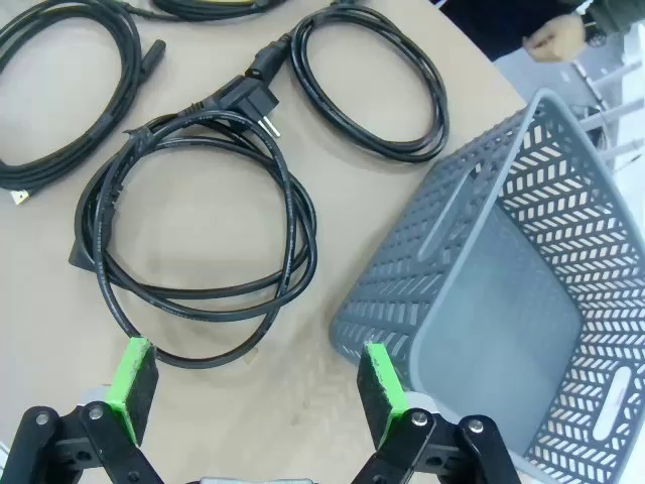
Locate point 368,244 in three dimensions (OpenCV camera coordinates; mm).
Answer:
(36, -6, 285)

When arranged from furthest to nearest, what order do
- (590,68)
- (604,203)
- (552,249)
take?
(590,68)
(552,249)
(604,203)

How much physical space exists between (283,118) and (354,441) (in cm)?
25.8

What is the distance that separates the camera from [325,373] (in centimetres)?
26.0

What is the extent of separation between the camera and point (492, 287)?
0.317m

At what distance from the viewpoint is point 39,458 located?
62 millimetres

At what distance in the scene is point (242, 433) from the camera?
0.234 m

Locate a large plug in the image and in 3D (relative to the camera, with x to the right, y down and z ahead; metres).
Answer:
[248, 99], at (-0.050, -0.102, 0.230)

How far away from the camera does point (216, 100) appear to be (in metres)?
0.226

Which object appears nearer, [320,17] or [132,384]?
[132,384]

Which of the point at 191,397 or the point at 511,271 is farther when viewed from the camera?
the point at 511,271

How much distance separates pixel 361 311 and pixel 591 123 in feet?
5.996

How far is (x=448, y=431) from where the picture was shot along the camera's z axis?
0.307 ft

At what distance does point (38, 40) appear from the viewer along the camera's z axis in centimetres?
20.5

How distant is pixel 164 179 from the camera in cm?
23.7

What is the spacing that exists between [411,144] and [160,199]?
20.5 centimetres

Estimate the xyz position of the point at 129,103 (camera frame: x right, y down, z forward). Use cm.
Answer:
(-13.7, -10.5, 22.2)

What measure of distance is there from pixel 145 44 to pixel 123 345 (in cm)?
23.1
